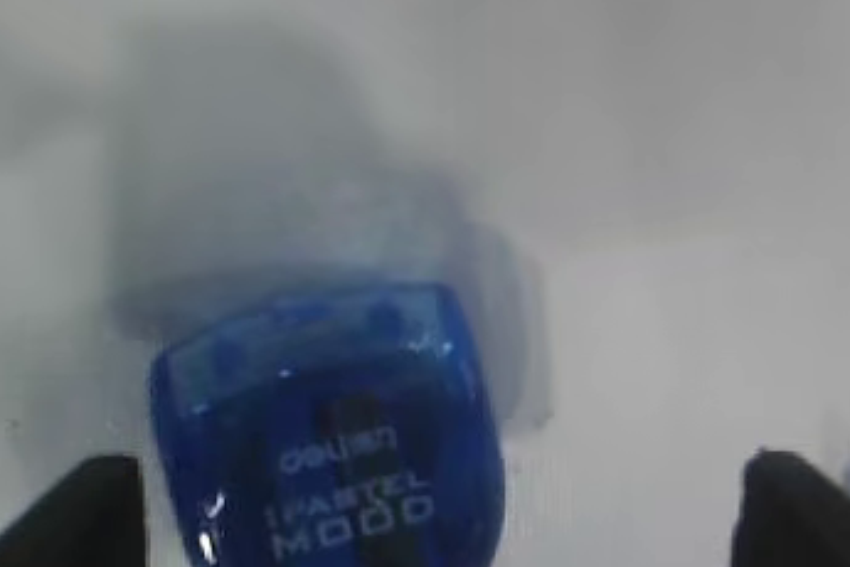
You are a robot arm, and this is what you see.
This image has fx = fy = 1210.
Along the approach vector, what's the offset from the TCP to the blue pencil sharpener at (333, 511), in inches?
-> 0.3 in.
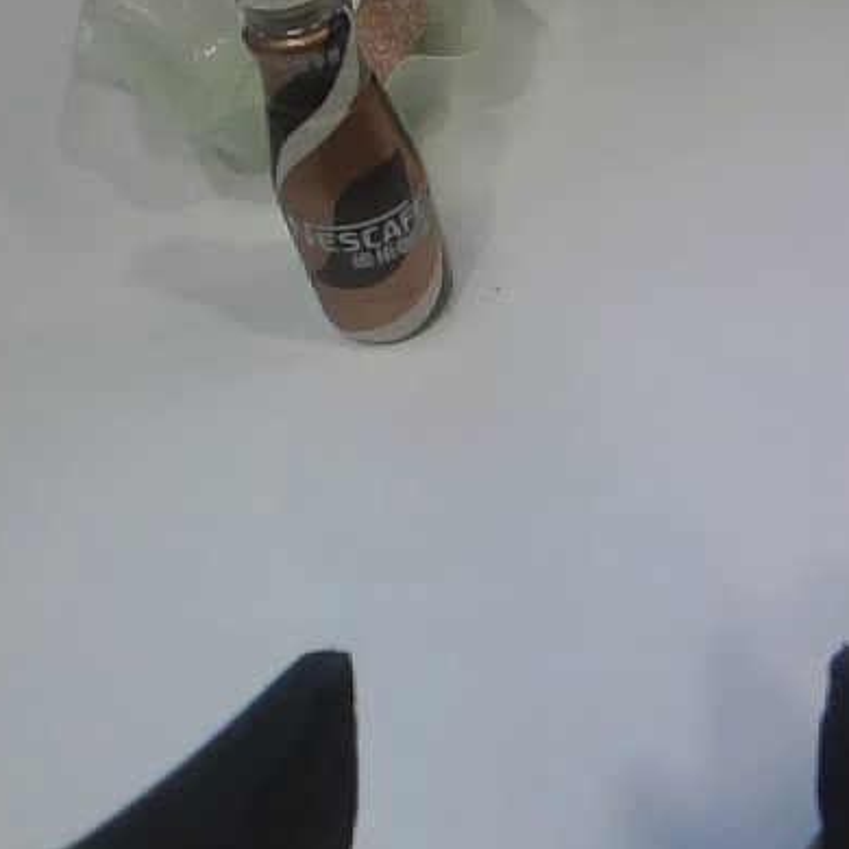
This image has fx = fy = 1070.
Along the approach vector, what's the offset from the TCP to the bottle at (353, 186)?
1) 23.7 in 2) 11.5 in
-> 2
